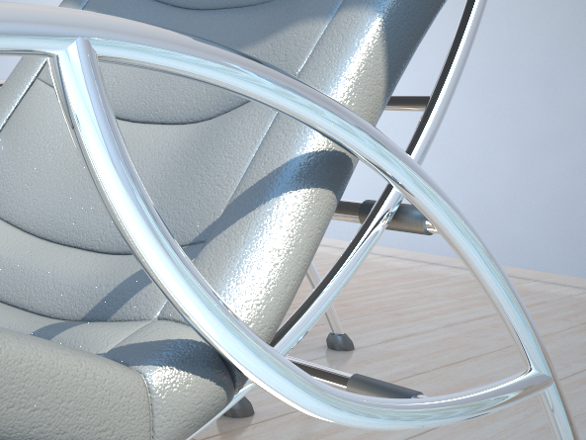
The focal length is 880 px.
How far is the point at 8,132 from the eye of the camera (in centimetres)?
121

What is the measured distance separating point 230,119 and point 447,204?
0.25 meters

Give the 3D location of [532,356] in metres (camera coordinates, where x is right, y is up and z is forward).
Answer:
(0.29, -0.17, 1.09)

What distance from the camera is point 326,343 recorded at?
245 centimetres

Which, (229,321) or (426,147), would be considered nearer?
(229,321)

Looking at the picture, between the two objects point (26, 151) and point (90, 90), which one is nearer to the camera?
point (90, 90)

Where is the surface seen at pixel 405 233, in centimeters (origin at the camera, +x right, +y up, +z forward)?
(52, -6, 411)

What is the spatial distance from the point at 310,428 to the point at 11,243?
867 mm

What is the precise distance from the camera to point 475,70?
12.5 ft

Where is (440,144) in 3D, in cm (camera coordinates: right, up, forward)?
(66, 34, 396)

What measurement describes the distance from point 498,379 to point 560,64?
71.2 inches

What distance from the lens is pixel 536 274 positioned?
3.68 metres

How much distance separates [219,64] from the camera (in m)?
0.65

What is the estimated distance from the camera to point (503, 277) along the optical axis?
1002mm

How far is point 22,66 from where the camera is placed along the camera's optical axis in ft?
4.21

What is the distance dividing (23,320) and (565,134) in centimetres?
302

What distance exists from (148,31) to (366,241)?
15.5 inches

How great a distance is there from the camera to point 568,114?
355 centimetres

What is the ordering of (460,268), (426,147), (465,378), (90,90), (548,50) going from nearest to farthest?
(90,90), (426,147), (465,378), (548,50), (460,268)

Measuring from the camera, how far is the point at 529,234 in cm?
369

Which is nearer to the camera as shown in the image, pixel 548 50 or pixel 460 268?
pixel 548 50

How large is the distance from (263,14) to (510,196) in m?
2.83

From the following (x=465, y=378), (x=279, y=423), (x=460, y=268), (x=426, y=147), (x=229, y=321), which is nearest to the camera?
(x=229, y=321)
